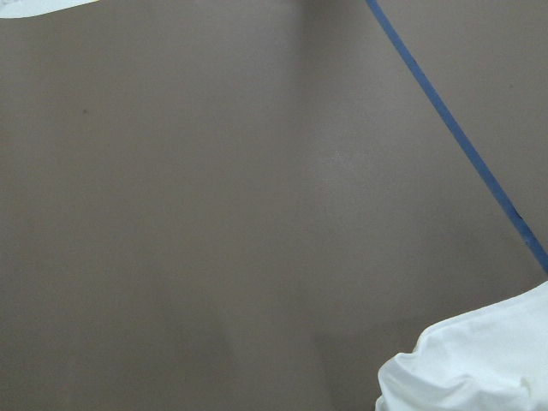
**Question:** Any idea how far the surface at (536, 52) is from the surface at (290, 132), in cm? No need to be exact.
**Answer:** That's roughly 25 centimeters.

**Question:** So how far away from us is the surface at (290, 132) in this picture, in cm? No need to be exact.
**Answer:** Estimated at 32 centimeters.

**Question:** Pick the farther one: the surface at (487, 61) or the surface at (244, 225).
**Answer:** The surface at (487, 61) is more distant.

